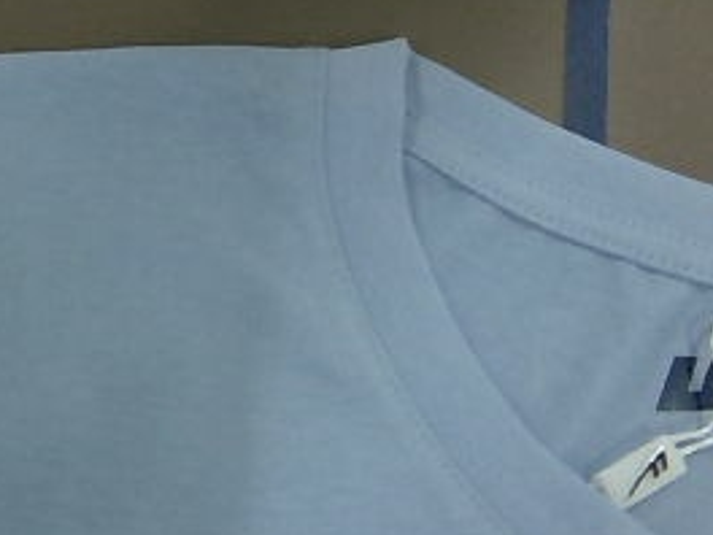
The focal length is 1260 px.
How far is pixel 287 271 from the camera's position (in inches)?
9.74

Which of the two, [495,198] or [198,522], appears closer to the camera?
[198,522]

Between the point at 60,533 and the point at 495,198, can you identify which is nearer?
the point at 60,533

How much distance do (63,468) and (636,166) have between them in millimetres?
140

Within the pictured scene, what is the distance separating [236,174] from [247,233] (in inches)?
0.51

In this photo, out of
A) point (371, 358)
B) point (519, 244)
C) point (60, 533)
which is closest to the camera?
point (60, 533)

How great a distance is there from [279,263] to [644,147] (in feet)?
0.296

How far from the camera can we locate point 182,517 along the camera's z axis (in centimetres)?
22.3

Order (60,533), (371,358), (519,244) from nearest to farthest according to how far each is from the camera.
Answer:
(60,533)
(371,358)
(519,244)

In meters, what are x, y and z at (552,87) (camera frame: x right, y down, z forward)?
(0.043, -0.040, 0.285)

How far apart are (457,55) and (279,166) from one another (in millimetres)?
52

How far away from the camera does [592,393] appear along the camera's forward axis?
10.23 inches

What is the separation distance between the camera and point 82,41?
0.252 m

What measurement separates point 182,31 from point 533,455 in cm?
11.0

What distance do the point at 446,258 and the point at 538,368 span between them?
0.028 metres

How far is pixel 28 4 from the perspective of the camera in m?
0.252

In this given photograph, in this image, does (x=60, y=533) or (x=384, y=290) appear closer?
(x=60, y=533)

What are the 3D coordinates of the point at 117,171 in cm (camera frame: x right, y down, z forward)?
(-4.7, -1.9, 24.3)

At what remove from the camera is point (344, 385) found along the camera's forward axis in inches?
9.56

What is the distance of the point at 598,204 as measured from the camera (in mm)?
276

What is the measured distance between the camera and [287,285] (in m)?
0.246

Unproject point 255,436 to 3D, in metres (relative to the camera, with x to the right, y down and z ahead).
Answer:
(-0.019, 0.031, 0.233)

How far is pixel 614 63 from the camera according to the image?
0.958 feet
